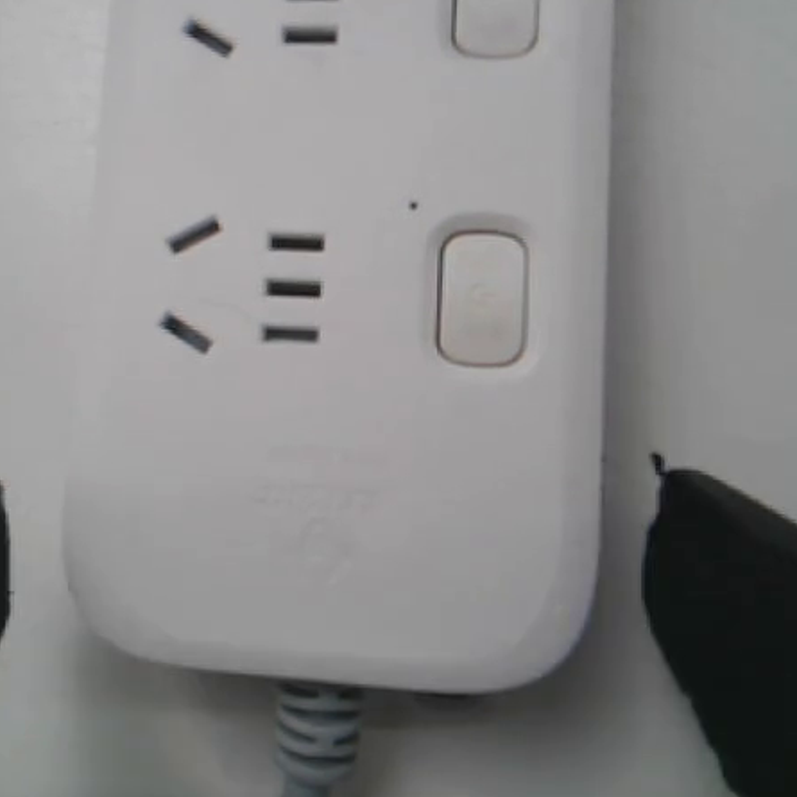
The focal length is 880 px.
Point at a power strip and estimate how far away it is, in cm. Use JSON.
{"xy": [335, 475], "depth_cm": 11.1}
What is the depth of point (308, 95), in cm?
12.1
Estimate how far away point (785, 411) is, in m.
0.134
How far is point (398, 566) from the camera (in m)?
0.109
